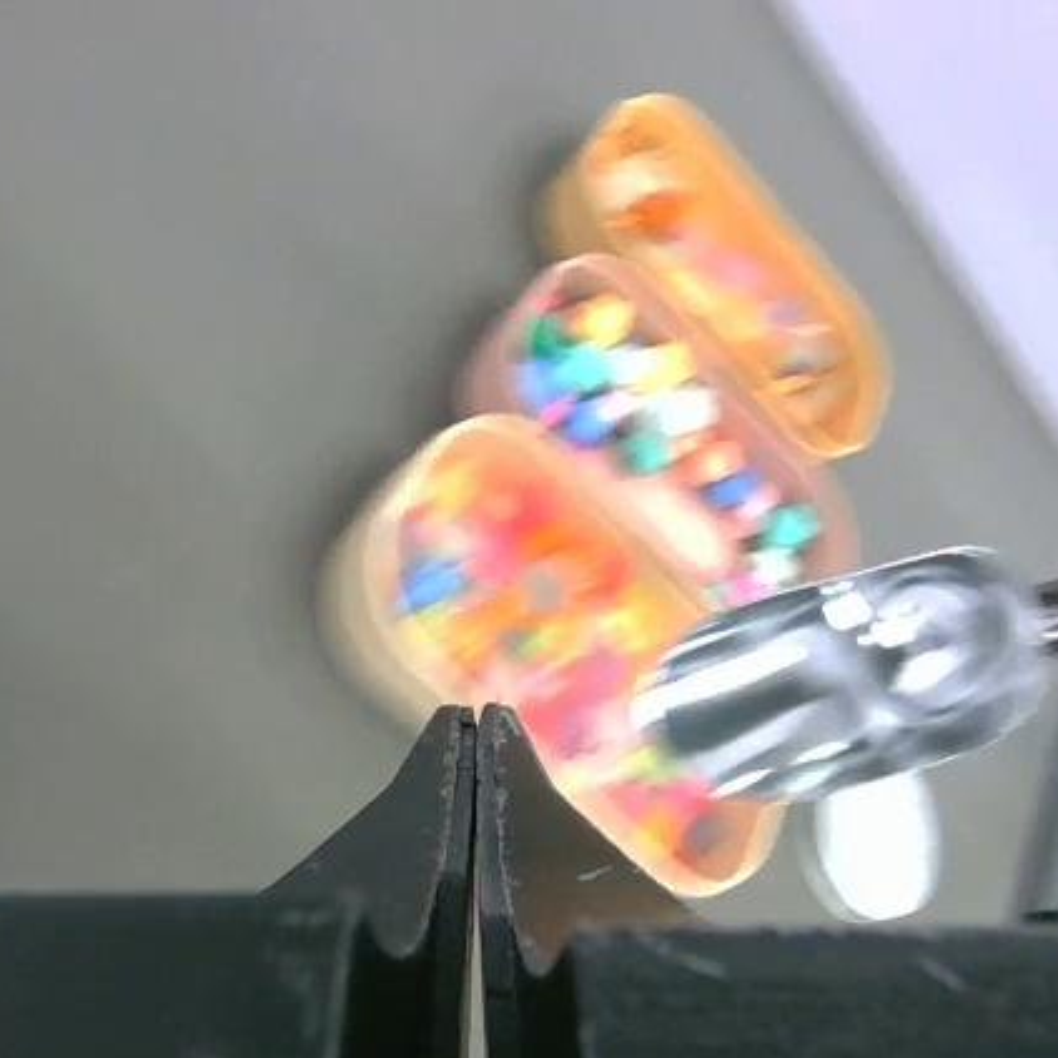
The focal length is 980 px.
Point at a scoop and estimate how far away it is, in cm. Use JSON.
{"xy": [871, 675], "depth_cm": 27.1}
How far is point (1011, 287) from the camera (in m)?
0.720
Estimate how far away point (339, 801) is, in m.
0.318
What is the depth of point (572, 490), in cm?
36.0
